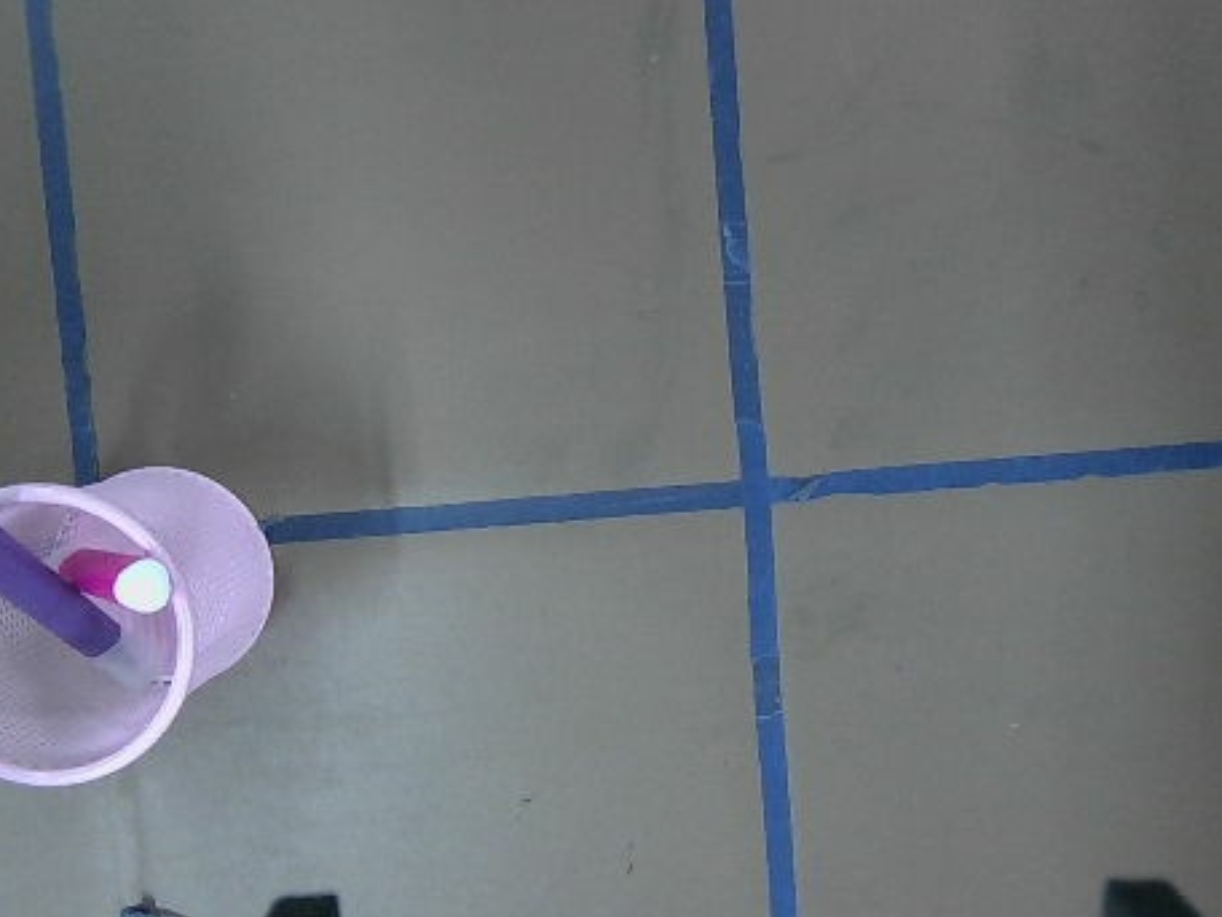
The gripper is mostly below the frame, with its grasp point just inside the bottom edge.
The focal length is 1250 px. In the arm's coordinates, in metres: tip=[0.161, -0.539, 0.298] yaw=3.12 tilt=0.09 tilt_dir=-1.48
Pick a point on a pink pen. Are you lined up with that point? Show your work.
Pink pen: at (129, 580)
Where the gripper would land: (666, 605)
Gap right in the image ~ -0.156 m
Gap up in the image ~ 0.025 m
Image right, in the arm's axes = (cos(yaw), sin(yaw)) = (cos(3.12), sin(3.12)) = (-1.000, 0.022)
Image up, in the arm's axes = (-sin(yaw), cos(yaw)) = (-0.022, -1.000)
Move = gap right * image right + gap up * image up = -0.156 * (-1.000, 0.022) + 0.025 * (-0.022, -1.000) = (0.155, -0.028) m
Target = tip + move = (0.161, -0.539) + (0.155, -0.028) = (0.316, -0.567) m
Distance to move = sqrt(0.155**2 + (-0.028)**2) = 0.158 m
Lined up (within 0.02 m)? 0.158 >= 0.02, so no
